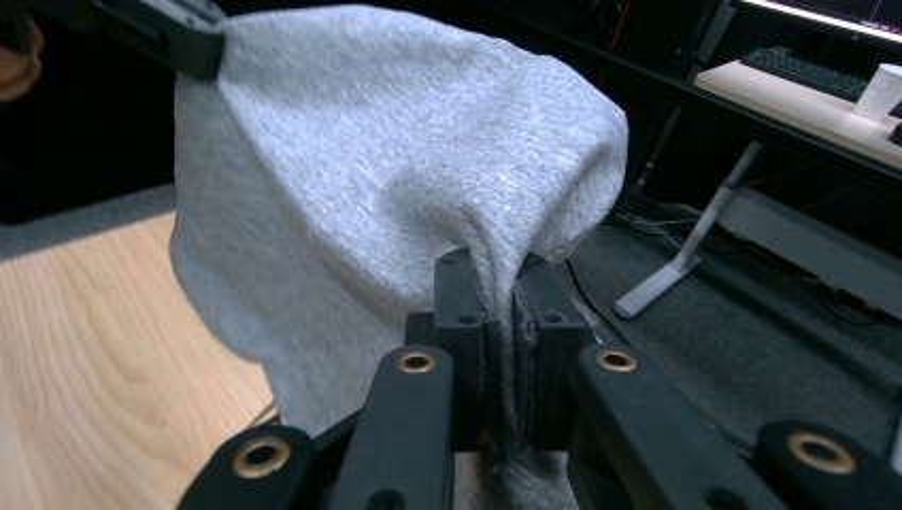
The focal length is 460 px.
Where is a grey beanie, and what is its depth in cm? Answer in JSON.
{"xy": [373, 173], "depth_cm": 16.7}
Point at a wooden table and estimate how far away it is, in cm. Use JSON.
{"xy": [94, 351], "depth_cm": 40.9}
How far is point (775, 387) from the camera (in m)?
1.339
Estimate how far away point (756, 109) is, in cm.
94.6
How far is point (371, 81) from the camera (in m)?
0.180
